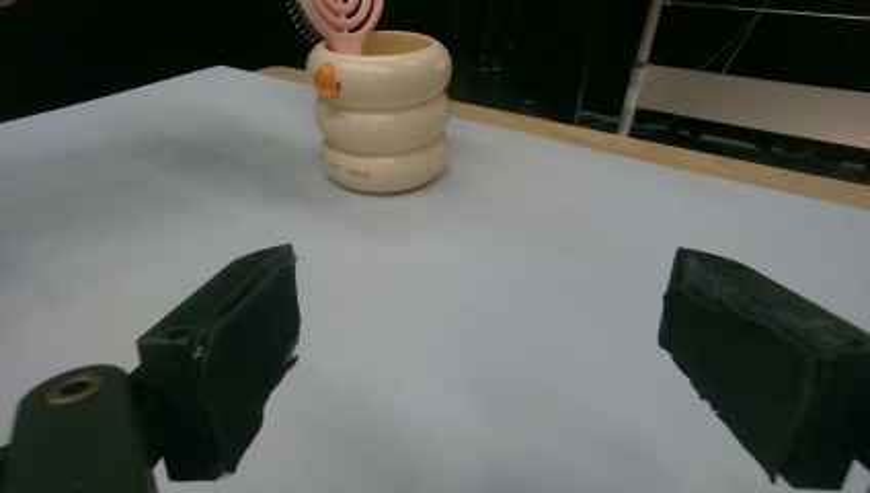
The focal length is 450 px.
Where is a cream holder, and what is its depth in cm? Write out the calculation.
Location: (382, 107)
Edges: (314, 111), (448, 111)
Size in pixels = 448 − 314 = 134 px
Real size ≈ 9.5 cm
Distance from the camera = focal length × real size ÷ size in pixels = 450 × 9.5 ÷ 134 = 31.9 cm
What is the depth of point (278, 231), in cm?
30.0
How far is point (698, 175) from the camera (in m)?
0.365
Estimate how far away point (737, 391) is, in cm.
7.5
